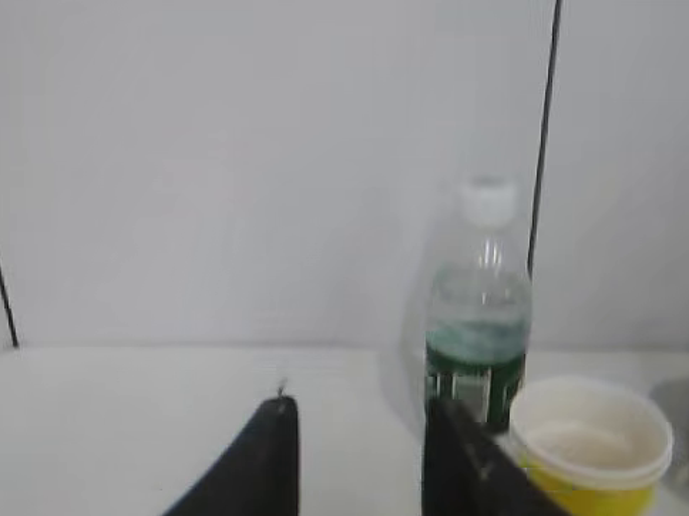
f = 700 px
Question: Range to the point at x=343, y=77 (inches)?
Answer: 18.0 inches.

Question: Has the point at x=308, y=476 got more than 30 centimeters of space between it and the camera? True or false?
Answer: True.

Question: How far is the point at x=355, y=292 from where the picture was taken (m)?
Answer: 0.519 meters.

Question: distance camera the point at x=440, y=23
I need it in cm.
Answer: 44.2 centimeters.

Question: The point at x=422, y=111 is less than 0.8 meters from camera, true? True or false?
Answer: True.

